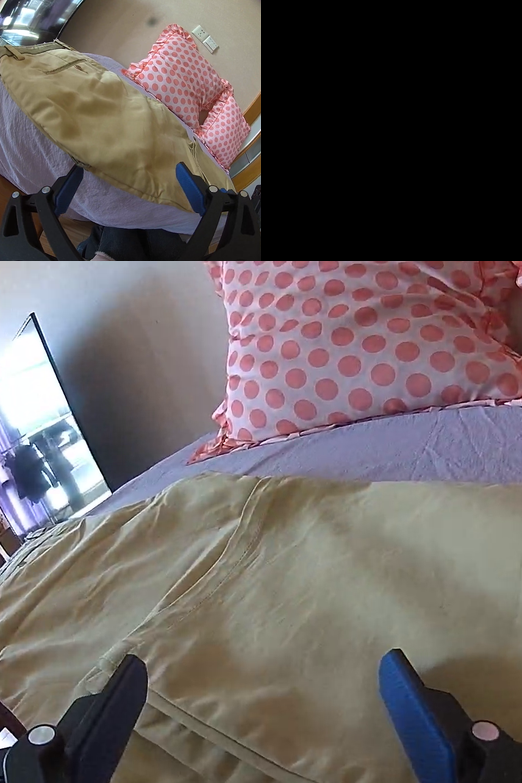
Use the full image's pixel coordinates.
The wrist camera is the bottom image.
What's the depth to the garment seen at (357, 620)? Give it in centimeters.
Approximately 15.1 cm.
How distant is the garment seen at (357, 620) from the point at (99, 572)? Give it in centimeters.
Approximately 22.1 cm.
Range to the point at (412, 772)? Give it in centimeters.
Approximately 8.4 cm.
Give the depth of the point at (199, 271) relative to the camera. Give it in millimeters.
Approximately 635 mm.
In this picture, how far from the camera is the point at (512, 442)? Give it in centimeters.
Approximately 25.6 cm.
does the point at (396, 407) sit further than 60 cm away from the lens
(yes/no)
No.
